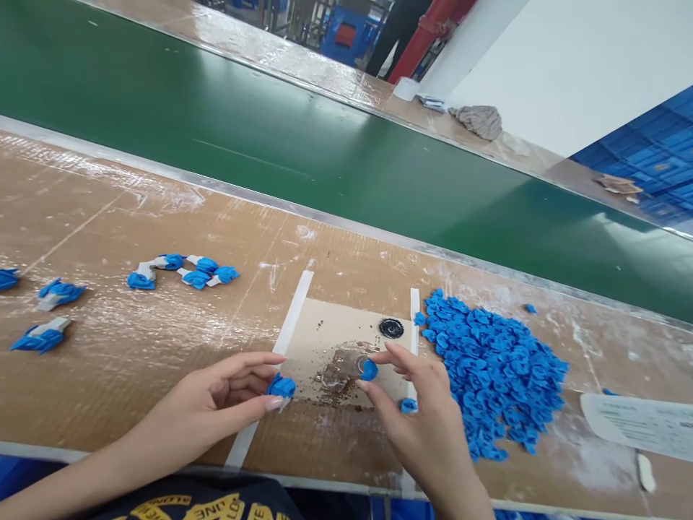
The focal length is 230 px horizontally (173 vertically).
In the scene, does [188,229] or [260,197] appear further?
[260,197]

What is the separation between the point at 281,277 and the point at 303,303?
0.06 metres

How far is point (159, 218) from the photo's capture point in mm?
282

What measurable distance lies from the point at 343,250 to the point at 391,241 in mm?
107

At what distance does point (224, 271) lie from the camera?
0.26m

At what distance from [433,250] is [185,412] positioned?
45.3cm

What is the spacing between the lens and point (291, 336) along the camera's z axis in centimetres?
26.8

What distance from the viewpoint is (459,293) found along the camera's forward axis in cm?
42.6

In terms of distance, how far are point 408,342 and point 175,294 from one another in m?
0.31

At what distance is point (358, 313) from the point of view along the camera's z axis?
324 millimetres

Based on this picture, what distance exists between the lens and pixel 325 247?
0.36m

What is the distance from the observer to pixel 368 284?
0.36 m

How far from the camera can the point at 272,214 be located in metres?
0.36

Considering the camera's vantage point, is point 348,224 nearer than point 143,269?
No

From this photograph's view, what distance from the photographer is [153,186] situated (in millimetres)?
302

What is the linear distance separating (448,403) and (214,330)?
0.24 m

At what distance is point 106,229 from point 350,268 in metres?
0.33

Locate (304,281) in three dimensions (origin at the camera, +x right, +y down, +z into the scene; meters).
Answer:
(-0.060, 0.039, 0.317)

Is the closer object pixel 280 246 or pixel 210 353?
pixel 210 353

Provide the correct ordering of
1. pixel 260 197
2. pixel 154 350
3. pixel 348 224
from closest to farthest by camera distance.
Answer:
pixel 154 350 < pixel 260 197 < pixel 348 224

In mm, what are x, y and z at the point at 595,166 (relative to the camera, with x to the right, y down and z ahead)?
(1359, -681, 1494)

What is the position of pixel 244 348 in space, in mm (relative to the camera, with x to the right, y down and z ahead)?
(-115, 132, 243)

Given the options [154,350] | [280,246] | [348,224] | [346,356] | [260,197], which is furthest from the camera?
[348,224]
